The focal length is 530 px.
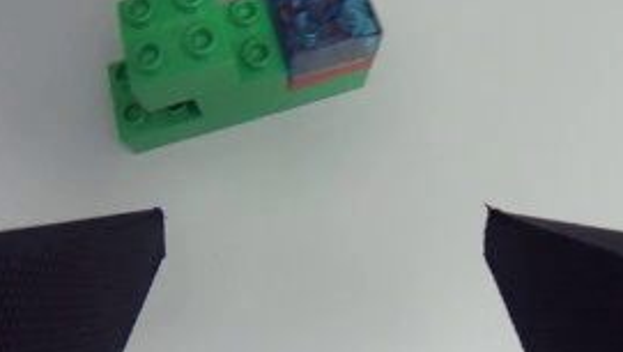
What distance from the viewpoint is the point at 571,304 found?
0.075 m

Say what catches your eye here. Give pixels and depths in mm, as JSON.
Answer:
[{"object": "green brick", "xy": [191, 58], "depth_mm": 146}]

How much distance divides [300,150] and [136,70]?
3.00 inches

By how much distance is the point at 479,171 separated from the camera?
202 millimetres

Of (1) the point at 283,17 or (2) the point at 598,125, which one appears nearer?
(1) the point at 283,17

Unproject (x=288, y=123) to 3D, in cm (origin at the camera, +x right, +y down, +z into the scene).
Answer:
(-0.9, -2.0, 20.3)

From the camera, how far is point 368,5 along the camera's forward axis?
16.2 centimetres

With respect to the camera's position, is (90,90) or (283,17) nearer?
(283,17)

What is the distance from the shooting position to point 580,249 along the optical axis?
73 mm

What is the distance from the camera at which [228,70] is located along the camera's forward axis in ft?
0.497

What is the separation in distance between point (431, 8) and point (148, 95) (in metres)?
0.130

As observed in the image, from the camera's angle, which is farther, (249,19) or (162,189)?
(162,189)

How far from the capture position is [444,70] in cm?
21.0

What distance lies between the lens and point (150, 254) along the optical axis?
0.112 meters

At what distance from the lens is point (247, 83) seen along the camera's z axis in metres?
0.166

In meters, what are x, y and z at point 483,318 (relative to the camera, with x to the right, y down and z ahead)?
(0.065, 0.057, 0.191)

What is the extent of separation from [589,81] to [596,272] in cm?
17.5

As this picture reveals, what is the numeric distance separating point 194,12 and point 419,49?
10.2cm
